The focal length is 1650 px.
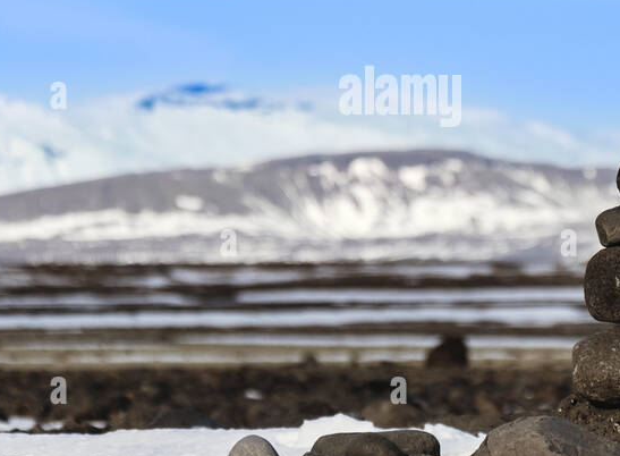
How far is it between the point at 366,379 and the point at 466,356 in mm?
5401

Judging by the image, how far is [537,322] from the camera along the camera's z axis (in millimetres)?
69596

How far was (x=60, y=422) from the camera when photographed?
28.6m

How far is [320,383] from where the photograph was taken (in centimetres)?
3671

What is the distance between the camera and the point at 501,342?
54.8 metres

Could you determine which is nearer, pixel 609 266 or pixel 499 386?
pixel 609 266

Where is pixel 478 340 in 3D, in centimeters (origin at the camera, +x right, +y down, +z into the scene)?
(570, 380, 5567)

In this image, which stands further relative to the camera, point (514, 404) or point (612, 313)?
point (514, 404)

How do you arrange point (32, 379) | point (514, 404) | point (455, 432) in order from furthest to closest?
point (32, 379)
point (514, 404)
point (455, 432)

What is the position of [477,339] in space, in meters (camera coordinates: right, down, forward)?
(5.73, 3.81, 56.39)

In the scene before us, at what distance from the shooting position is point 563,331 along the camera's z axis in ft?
200

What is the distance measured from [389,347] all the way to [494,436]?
115 ft

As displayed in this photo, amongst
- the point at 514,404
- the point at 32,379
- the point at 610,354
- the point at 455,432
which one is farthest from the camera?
the point at 32,379

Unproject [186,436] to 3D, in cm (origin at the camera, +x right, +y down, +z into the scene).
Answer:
(-155, 261, 2104)

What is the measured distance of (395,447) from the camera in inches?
673

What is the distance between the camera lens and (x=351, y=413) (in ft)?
95.4

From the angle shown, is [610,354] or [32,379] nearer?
[610,354]

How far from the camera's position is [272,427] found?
2483 cm

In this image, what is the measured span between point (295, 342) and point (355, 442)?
38019 mm

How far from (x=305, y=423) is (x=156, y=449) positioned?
2.97 metres

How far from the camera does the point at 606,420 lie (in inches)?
693

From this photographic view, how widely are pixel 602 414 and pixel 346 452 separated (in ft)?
9.34

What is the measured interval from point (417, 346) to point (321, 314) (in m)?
26.2
